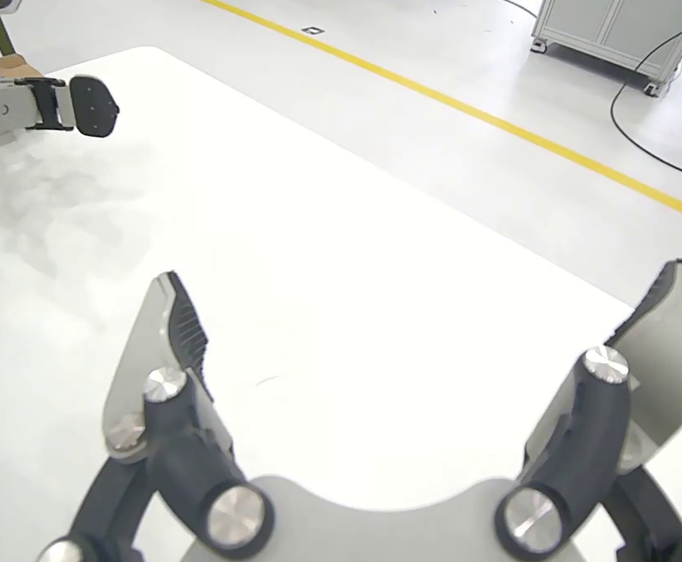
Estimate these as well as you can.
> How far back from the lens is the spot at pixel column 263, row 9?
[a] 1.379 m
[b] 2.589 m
[b] 2.589 m
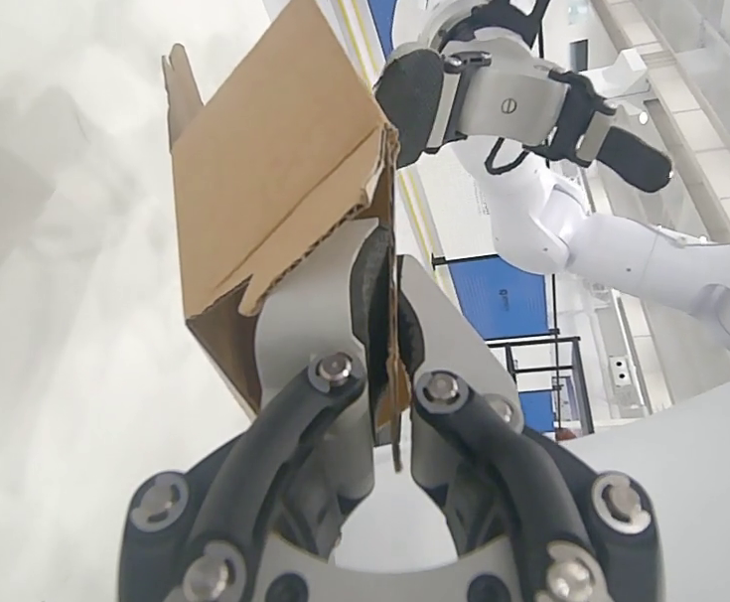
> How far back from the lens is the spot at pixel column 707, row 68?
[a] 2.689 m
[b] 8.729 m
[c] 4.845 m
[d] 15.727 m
[c] 4.845 m
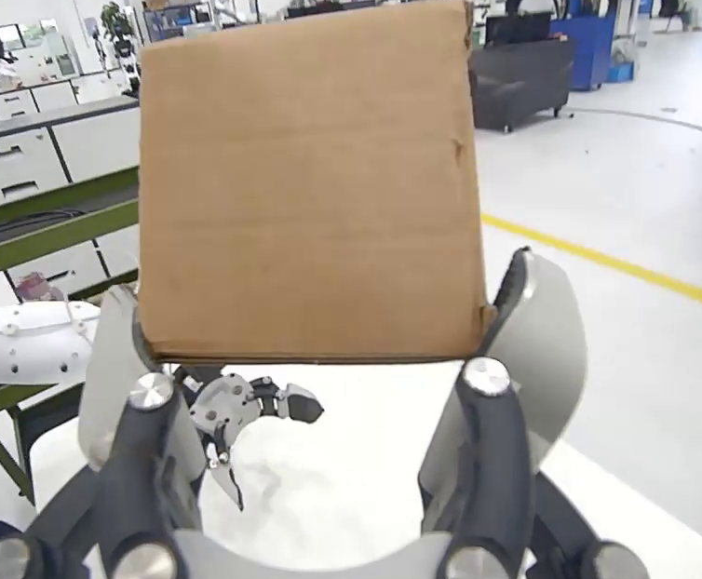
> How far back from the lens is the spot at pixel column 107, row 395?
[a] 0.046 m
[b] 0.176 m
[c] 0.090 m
[c] 0.090 m
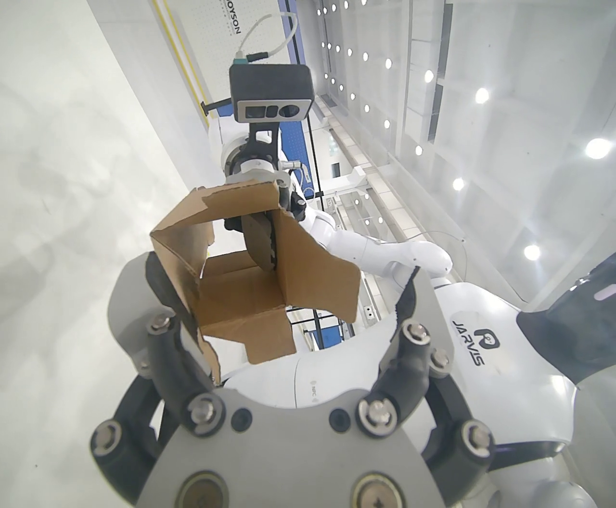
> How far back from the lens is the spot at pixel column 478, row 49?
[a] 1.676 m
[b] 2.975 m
[b] 2.975 m
